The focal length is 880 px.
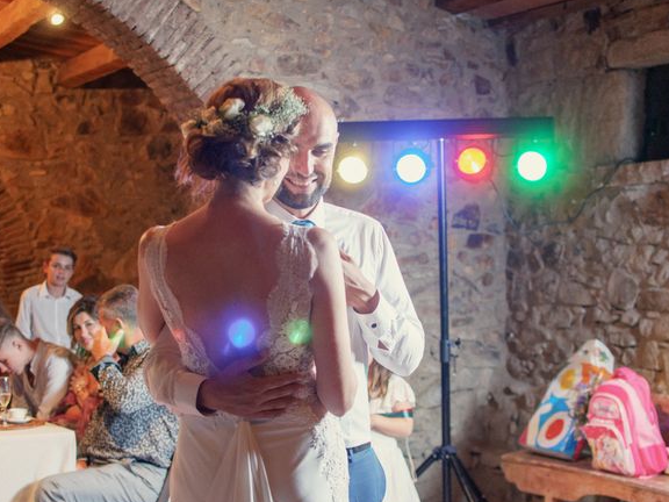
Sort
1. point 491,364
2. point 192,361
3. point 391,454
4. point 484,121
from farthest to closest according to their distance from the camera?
point 491,364 → point 484,121 → point 391,454 → point 192,361

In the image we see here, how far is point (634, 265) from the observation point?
4538mm

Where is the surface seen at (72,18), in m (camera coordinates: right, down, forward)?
(-1.19, -1.06, 4.00)

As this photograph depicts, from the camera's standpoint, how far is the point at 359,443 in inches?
79.2

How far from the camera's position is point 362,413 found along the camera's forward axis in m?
2.05

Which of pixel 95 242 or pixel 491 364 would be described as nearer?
pixel 491 364

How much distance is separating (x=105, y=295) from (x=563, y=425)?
212 cm

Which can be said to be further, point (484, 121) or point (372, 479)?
point (484, 121)

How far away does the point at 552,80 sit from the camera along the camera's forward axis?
16.3 feet

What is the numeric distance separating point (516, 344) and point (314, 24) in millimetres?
2157

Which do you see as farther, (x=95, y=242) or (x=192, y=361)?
(x=95, y=242)

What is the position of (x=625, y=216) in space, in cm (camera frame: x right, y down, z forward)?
(150, -18, 458)

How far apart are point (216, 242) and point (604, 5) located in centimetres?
370

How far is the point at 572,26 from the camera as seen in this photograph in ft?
15.9

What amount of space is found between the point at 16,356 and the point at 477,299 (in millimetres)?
2524

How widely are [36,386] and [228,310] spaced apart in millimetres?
3029

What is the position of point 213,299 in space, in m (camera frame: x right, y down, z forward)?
(-0.22, 0.09, 1.60)

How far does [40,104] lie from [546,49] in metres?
4.19

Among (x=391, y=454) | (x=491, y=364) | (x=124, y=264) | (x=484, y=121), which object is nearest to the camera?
(x=391, y=454)

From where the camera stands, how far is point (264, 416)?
5.20ft

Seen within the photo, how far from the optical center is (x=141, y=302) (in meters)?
1.78

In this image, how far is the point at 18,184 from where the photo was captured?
7.10 metres

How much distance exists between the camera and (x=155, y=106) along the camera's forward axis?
6773 mm
